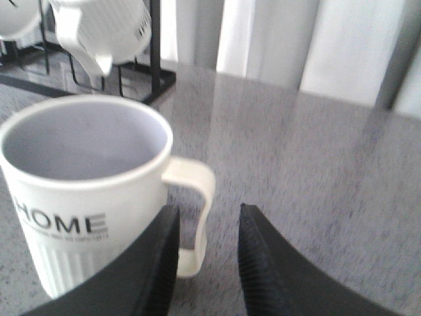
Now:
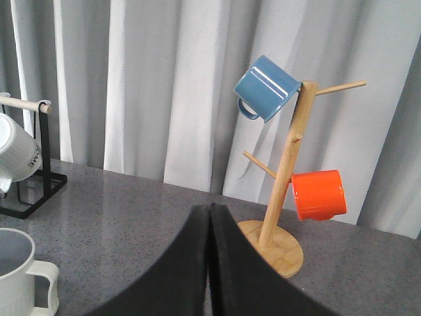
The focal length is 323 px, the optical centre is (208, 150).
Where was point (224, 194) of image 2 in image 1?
[398, 111]
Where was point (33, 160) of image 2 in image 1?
[142, 28]
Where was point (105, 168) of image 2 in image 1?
[219, 70]
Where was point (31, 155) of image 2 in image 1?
[140, 15]
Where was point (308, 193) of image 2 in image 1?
out of view
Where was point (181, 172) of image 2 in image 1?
[334, 75]
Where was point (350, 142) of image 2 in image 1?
out of view
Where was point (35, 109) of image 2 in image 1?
out of view
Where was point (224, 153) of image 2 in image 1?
[409, 45]
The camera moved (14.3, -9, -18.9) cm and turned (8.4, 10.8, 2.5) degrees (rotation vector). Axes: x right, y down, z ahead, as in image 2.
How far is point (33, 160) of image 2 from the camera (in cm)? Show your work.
Same point in image 1: (142, 28)
Lens distortion: small
Corrected for the turn = (142, 28) rotated by (-8.4, -10.8, -2.5) degrees = (75, 79)
Parallax in y = 79 − 160 = -81 px
Pixels from centre = 79 − 150 = -71 px
Depth = (focal length × move down − pixels from centre × move ahead) ÷ parallax = (323 × (-9) − (-71) × (-18.9)) ÷ (-81) = (-2907 − 1341.9) ÷ (-81) = -4248.9 ÷ (-81) = 52.5 cm
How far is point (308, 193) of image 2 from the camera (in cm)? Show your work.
Same point in image 1: out of view, so can't triangulate
Depth ≈ 47.3 cm
